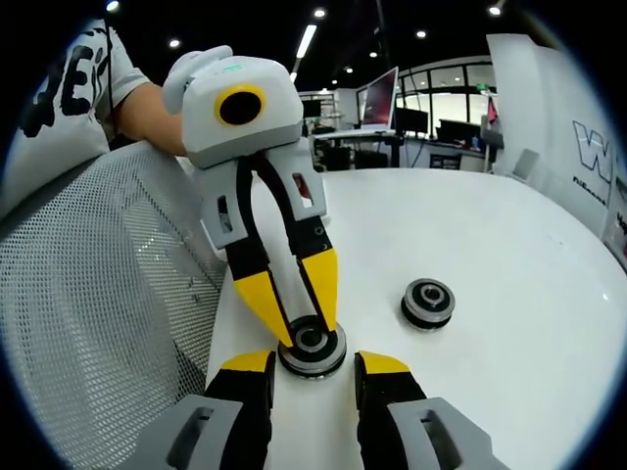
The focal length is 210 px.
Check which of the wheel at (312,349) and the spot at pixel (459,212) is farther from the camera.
spot at pixel (459,212)
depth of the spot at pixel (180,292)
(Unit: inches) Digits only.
7.6
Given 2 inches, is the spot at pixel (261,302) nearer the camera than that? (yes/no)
No.
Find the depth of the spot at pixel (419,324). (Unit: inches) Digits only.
5.0
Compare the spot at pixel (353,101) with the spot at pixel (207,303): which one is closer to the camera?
spot at pixel (207,303)
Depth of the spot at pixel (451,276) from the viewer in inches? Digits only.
6.8
